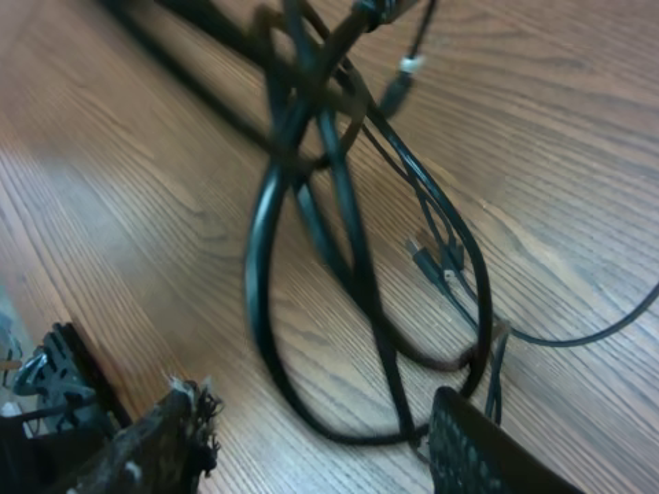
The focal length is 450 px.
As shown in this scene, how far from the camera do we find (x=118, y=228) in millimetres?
487

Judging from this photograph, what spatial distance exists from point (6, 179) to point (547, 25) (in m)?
0.658

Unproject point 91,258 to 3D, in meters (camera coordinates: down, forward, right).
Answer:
(0.013, 0.497, -0.268)

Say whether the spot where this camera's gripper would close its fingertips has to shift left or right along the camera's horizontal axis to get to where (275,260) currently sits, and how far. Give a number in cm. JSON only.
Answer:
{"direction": "left", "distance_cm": 4.7}

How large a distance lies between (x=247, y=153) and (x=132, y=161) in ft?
0.511

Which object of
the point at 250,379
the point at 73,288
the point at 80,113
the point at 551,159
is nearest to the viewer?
the point at 551,159

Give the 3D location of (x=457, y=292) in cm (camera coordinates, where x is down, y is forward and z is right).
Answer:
(3.4, 33.0, 9.5)

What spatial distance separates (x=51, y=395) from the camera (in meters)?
0.451

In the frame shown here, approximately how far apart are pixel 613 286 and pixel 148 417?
305mm

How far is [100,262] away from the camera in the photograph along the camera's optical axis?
19.27 inches

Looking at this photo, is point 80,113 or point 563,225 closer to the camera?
point 563,225

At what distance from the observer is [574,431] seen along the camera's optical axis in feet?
0.941

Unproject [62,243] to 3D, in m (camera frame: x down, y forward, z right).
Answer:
(-0.004, 0.522, -0.316)

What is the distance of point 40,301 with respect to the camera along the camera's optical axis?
52.3cm

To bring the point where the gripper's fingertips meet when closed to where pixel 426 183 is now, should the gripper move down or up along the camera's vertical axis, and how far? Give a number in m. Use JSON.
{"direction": "up", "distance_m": 0.084}

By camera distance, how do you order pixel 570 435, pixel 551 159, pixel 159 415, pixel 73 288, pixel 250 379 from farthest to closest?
pixel 73 288 > pixel 250 379 > pixel 551 159 > pixel 570 435 > pixel 159 415

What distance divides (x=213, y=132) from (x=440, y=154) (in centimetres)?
23.2

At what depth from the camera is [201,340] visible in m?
0.418

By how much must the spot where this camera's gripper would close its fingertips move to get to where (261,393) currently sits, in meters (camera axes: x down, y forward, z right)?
(0.091, 0.288, -0.058)

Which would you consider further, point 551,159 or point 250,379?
point 250,379

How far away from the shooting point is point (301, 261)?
15.24 inches

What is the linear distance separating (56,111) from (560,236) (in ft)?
1.964

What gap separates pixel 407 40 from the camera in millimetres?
378

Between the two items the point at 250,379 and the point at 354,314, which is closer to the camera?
the point at 354,314

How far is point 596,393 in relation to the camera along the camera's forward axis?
0.935 feet

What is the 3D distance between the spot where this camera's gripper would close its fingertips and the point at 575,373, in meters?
0.260

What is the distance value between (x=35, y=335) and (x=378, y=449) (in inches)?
16.77
